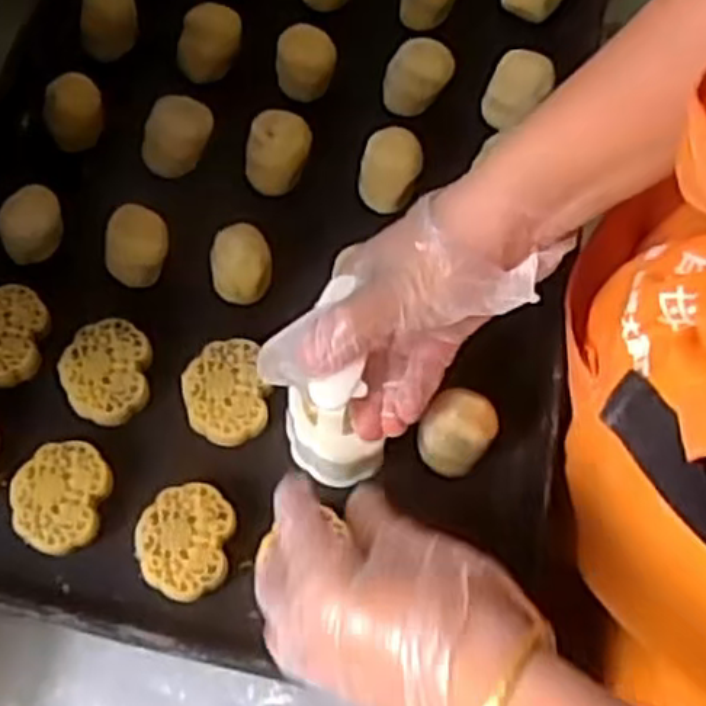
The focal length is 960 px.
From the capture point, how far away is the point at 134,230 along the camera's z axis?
0.579 metres

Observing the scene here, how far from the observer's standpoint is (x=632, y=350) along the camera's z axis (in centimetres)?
46.6

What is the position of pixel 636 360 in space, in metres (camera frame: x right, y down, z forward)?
(0.133, 0.001, 0.464)

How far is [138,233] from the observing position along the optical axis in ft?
1.898

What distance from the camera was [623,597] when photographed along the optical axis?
545mm

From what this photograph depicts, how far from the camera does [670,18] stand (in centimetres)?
39.8

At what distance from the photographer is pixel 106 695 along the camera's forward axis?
58.6cm

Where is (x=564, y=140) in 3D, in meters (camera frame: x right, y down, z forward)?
(0.095, -0.098, 0.430)

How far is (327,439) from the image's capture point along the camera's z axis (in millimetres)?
539

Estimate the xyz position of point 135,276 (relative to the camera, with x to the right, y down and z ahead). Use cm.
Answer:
(-13.7, -5.0, 59.1)

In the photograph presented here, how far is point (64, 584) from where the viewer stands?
55.3cm

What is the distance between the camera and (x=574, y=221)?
18.06 inches
